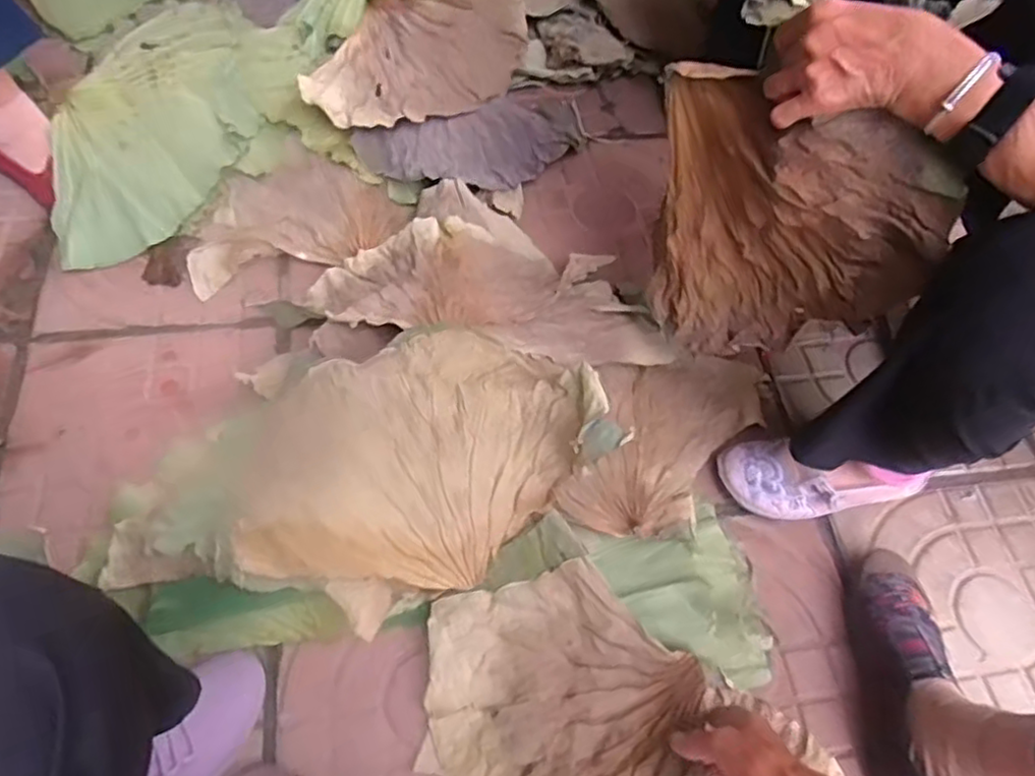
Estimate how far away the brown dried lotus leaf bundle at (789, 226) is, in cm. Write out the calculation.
Opposite edges: (662, 207), (964, 207)
Real size ≈ 27.3 cm
Size in pixels = 964 - 662 = 302 px
Focal length ≈ 690 px
Distance = focal length × real size / size in pixels = 690 × 27.3 / 302 = 62.4 cm
